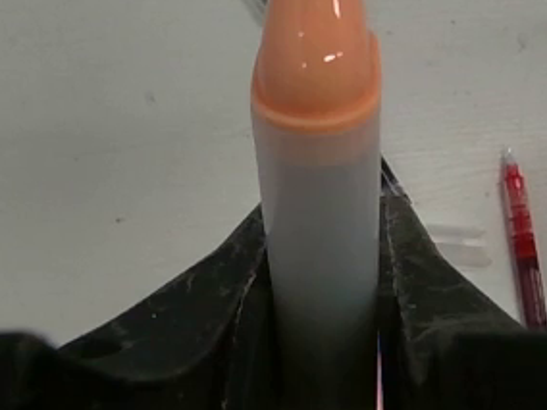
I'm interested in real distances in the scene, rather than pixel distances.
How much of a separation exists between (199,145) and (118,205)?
40 millimetres

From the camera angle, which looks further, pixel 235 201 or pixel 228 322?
pixel 235 201

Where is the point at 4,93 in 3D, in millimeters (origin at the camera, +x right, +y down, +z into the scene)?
(-109, -46, 321)

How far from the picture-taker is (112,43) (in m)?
0.33

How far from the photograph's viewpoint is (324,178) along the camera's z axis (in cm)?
8.6

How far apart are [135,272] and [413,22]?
160mm

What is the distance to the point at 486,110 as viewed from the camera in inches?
12.91

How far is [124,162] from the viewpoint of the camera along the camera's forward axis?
32.0cm

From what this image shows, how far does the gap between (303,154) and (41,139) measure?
0.26m

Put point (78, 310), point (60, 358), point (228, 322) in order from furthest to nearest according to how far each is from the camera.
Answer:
1. point (78, 310)
2. point (228, 322)
3. point (60, 358)

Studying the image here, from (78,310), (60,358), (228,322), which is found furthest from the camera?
(78,310)

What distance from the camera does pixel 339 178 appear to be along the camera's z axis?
3.41 inches

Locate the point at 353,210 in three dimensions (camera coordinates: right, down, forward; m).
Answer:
(0.010, 0.001, 0.091)

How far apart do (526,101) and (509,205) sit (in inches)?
1.94

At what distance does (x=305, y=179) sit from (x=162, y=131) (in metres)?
0.24

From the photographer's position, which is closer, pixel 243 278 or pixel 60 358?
pixel 60 358

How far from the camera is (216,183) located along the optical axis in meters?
0.32

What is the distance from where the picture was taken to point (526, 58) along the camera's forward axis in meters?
0.33

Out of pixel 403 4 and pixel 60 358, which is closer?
pixel 60 358

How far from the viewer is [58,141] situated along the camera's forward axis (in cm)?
32.0

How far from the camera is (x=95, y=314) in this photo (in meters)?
0.31

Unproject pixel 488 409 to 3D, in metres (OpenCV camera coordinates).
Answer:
(0.009, 0.009, 0.032)
